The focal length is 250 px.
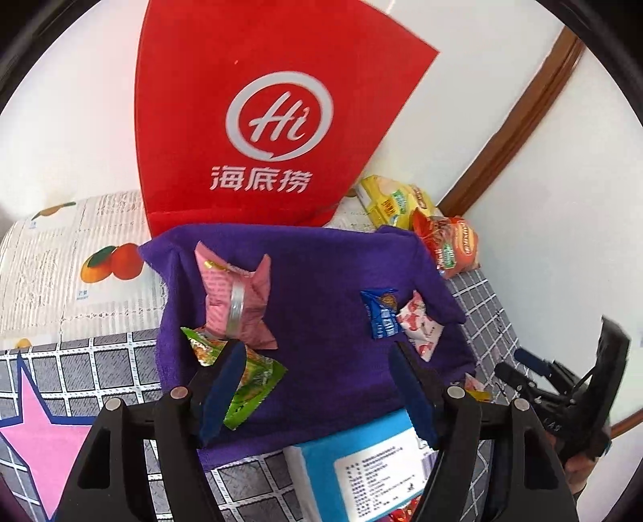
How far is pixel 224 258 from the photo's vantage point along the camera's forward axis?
0.24 meters

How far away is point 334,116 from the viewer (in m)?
0.17

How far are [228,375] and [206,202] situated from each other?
0.18 meters

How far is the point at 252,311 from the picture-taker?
17.9 cm

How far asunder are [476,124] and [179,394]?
0.64 m

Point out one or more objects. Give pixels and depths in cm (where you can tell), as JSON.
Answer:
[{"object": "green pack", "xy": [245, 378]}, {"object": "stiff red bag", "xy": [257, 121], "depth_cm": 15.4}, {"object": "fuzzy purple towel", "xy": [322, 321], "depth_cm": 25.6}, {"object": "pink star", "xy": [36, 438]}, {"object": "pink pack", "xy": [237, 297], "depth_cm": 17.0}, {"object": "blue pack", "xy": [382, 313], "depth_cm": 27.3}]

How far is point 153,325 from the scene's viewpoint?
18.9cm

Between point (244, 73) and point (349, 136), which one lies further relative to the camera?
point (349, 136)

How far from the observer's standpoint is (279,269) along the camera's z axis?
26.7cm

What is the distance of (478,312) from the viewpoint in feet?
1.27

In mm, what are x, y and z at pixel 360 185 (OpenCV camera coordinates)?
(75, -163, 404)

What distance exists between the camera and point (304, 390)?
0.21 metres

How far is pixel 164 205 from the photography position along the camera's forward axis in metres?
0.19

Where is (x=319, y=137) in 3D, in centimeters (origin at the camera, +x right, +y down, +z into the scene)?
(0.2, -12.2, 18.7)

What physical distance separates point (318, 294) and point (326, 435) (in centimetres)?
15.1

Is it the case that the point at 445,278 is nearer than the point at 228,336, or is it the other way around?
the point at 228,336

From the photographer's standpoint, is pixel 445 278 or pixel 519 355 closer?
pixel 519 355

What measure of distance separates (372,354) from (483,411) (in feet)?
0.65
